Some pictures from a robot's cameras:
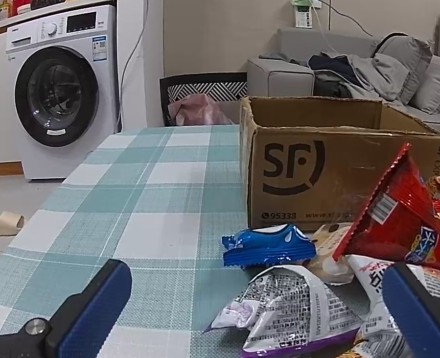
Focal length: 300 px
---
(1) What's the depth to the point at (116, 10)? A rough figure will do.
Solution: ~1545 mm
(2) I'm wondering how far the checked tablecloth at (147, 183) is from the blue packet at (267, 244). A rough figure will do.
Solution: ~289 mm
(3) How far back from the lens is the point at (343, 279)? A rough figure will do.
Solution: ~202 mm
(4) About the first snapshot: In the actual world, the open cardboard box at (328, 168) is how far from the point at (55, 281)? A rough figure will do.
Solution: ~296 mm
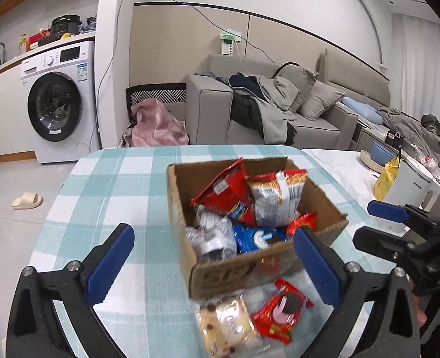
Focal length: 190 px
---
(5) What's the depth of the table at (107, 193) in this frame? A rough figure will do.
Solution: ~421 mm
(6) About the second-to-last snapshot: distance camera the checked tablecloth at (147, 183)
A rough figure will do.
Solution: ~480 mm
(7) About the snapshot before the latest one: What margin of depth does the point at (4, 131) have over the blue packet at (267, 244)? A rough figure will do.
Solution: ~1758 mm
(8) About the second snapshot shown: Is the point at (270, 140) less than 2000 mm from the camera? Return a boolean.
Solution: True
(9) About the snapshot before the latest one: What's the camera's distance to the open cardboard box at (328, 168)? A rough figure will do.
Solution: ~268 mm
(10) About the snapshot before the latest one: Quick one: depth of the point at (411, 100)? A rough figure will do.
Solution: ~1746 mm
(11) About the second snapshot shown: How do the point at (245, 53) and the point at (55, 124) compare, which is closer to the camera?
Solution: The point at (55, 124)
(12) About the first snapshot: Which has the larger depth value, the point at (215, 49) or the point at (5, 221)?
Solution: The point at (215, 49)
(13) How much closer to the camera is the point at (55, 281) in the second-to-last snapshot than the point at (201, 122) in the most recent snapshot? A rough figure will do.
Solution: 1053 mm
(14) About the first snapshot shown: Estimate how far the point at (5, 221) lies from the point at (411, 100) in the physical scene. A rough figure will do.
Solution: ~2713 mm
